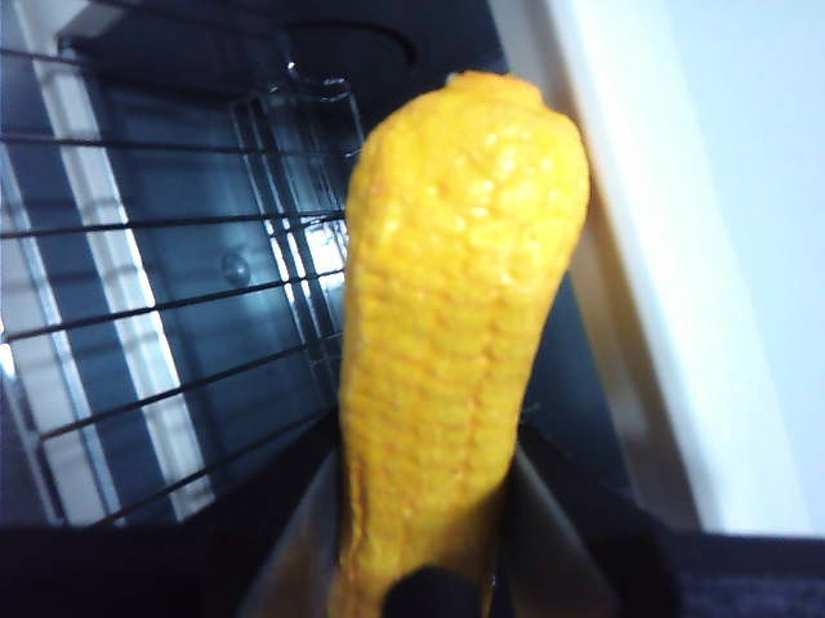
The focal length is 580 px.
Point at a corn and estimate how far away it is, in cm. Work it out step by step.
Pixel: (451, 349)
Edges: (450, 569), (474, 72)
Size in the image = sqrt((474 - 450)**2 + (569 - 72)**2) = 498 px
Real size ~ 8.2 cm
Distance from the camera = focal length * real size / size in the image = 580 * 8.2 / 498 = 9.6 cm
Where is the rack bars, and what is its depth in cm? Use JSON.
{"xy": [146, 309], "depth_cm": 21.8}
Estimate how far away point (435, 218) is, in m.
0.082
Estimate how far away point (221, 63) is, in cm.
23.9
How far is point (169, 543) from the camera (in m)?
0.056
